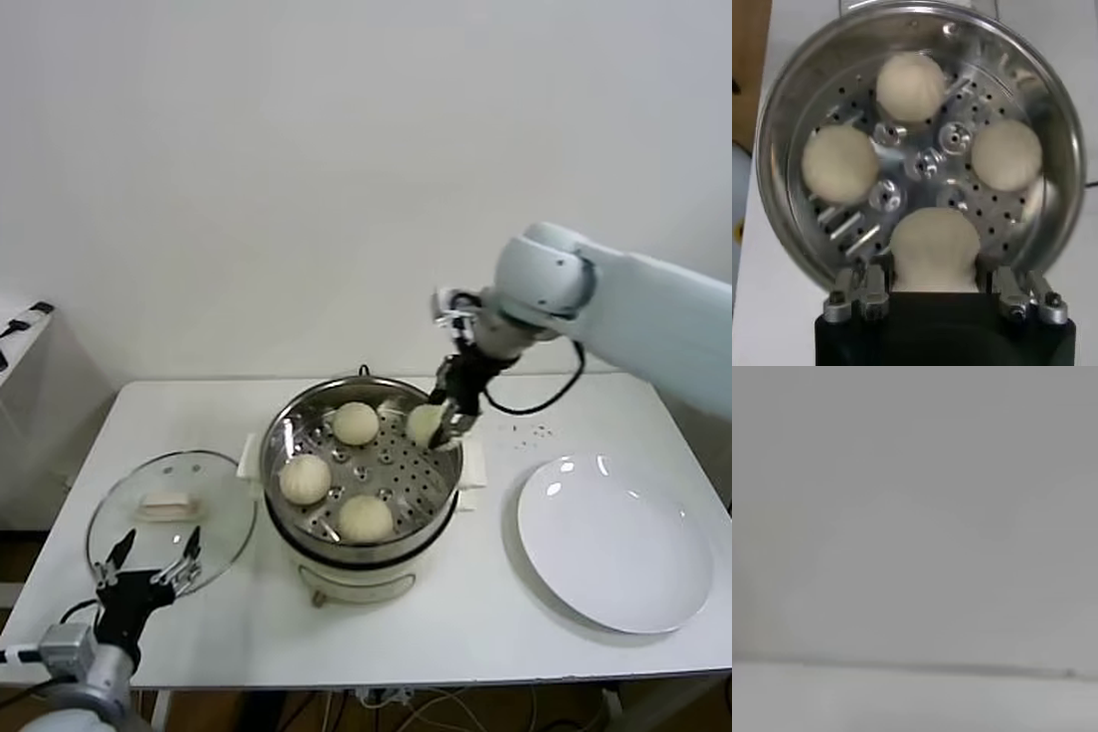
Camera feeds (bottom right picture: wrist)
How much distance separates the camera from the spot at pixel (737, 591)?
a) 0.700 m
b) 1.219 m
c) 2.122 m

a

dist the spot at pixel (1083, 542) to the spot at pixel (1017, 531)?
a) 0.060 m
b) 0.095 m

a

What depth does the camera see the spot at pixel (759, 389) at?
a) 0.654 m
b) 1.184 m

a

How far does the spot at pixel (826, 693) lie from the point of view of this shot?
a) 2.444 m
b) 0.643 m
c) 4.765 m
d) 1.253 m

b

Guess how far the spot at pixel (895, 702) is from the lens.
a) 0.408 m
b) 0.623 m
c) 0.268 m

b

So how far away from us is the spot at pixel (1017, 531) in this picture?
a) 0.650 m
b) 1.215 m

a

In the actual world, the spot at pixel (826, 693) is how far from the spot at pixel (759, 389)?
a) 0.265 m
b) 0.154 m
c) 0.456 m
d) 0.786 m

a

